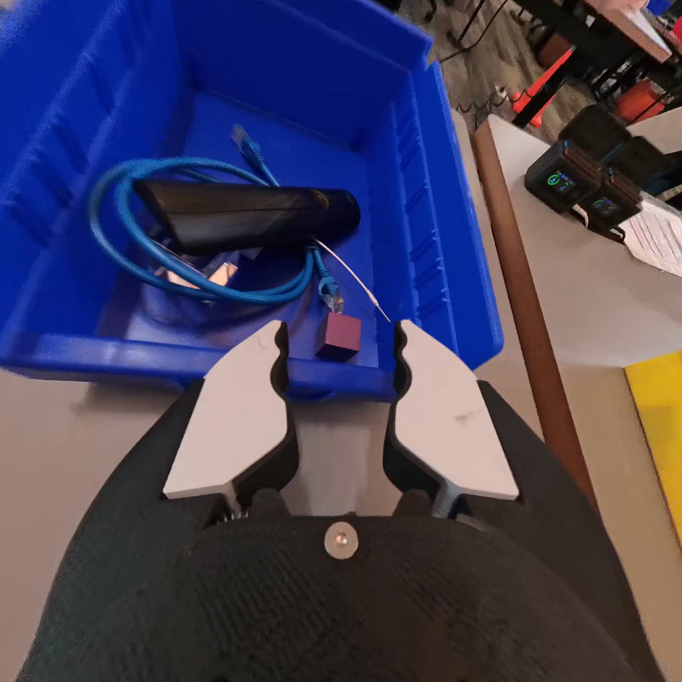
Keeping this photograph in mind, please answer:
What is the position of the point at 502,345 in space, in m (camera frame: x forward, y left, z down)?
(0.138, -0.078, 0.002)

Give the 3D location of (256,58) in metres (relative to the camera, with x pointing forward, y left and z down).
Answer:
(0.244, 0.072, -0.241)

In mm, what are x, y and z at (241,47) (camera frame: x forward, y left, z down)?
(237, 83, -243)

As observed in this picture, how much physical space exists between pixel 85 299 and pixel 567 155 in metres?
0.510

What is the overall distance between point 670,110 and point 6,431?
3.782 metres

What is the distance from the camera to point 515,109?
2414mm

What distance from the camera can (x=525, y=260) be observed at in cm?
33.4

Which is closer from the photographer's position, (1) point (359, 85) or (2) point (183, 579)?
(2) point (183, 579)

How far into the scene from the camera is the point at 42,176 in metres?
0.120

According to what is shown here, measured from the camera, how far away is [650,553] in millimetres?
240

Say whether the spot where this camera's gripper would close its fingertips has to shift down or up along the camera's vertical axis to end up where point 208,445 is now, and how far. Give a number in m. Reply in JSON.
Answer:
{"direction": "down", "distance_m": 0.034}

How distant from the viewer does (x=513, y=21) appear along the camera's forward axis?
3.402 meters

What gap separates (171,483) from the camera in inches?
2.46

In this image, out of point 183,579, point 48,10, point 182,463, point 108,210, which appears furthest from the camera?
point 108,210

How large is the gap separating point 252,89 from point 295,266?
0.179 m

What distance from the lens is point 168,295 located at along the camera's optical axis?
0.187m

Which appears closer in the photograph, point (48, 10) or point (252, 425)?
point (252, 425)

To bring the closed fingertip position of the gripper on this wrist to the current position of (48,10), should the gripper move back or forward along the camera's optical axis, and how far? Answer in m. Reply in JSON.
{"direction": "back", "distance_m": 0.029}

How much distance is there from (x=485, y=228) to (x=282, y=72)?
27.1 centimetres

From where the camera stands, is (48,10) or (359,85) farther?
(359,85)

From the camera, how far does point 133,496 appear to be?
0.197 ft

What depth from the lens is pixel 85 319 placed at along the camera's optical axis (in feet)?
0.506

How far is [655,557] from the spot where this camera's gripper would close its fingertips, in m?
0.339

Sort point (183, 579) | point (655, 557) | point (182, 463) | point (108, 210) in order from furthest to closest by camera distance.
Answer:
point (655, 557)
point (108, 210)
point (182, 463)
point (183, 579)

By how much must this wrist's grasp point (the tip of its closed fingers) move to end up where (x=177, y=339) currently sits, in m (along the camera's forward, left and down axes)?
(0.035, 0.103, 0.007)

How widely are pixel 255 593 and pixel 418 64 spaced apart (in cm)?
34.8
